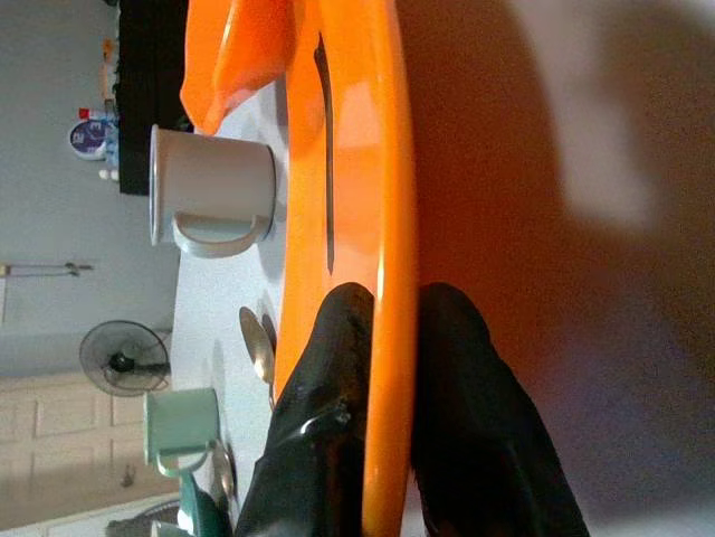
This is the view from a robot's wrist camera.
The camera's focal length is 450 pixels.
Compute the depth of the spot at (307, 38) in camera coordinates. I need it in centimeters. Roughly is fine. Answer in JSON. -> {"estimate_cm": 20}
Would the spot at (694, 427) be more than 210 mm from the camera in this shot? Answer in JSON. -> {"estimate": false}
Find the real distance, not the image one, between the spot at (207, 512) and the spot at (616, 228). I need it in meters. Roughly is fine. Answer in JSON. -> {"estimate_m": 0.53}
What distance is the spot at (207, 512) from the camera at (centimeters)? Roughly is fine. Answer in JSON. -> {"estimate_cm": 49}
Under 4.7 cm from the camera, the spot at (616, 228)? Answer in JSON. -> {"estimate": false}
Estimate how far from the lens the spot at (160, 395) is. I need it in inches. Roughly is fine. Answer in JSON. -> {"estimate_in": 21}
